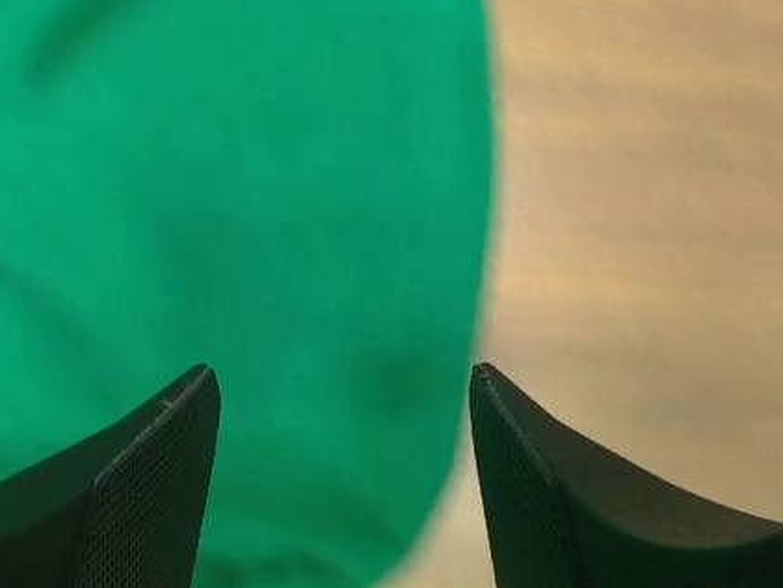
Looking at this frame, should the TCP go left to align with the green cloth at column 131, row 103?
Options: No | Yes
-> Yes
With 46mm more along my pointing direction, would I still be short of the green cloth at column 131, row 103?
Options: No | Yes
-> Yes
